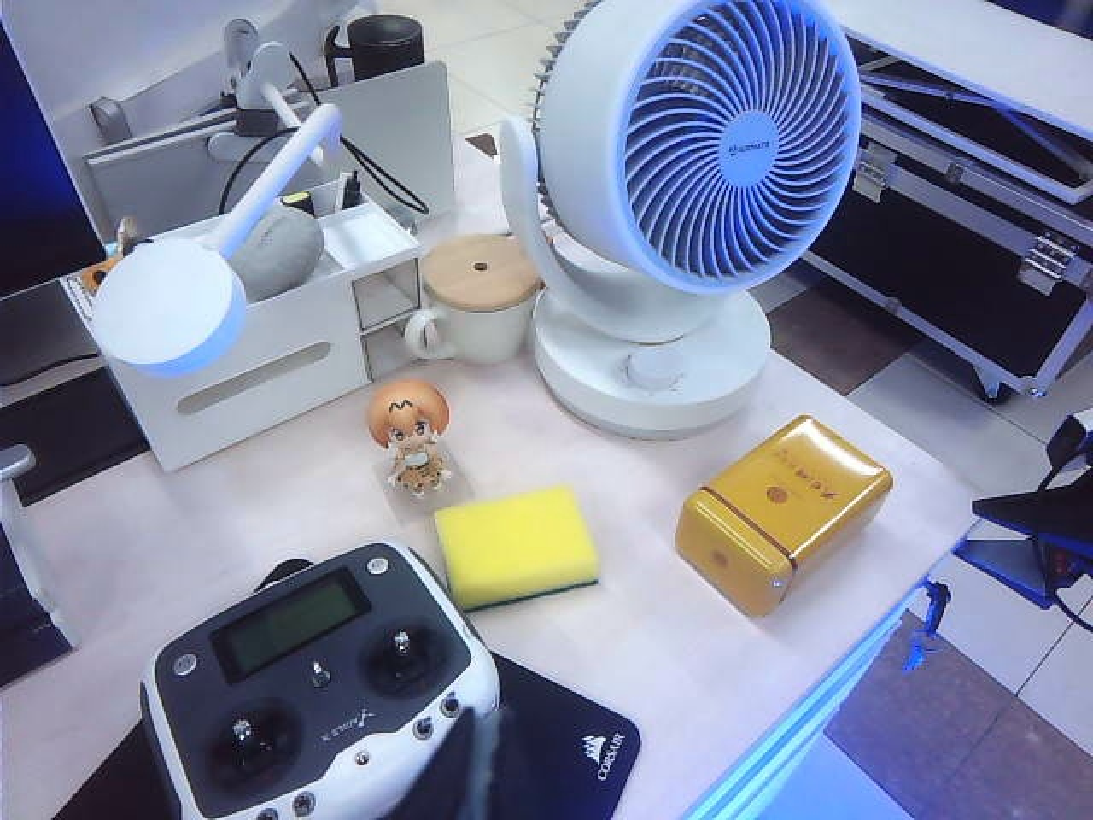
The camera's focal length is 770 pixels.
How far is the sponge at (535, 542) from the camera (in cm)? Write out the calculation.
Physical span ≈ 9.8 cm
Opposite edges: (446, 561), (586, 532)
Span in pixels = √((586 − 446)² + (561 − 532)²) = 143 px
Distance from the camera = focal length × physical span ÷ span in pixels = 770 × 9.8 ÷ 143 = 52.8 cm
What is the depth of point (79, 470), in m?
0.594
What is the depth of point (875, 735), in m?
1.284
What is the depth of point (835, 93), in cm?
50.4
